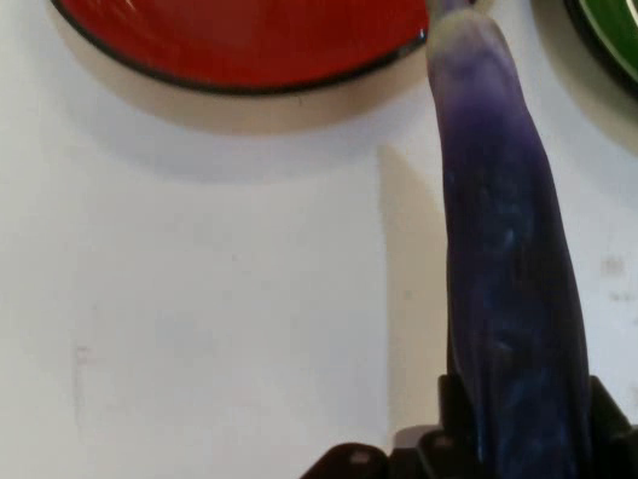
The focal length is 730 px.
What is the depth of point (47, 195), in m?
0.349
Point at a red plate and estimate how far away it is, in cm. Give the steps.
Pixel: (210, 45)
Endpoints: (97, 46), (416, 46)
Size in pixels = 416 - 97 = 319 px
Actual size ~ 13.9 cm
Distance = focal length * actual size / size in pixels = 730 * 13.9 / 319 = 31.8 cm
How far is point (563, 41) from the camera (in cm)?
33.5
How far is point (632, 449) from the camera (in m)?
0.131
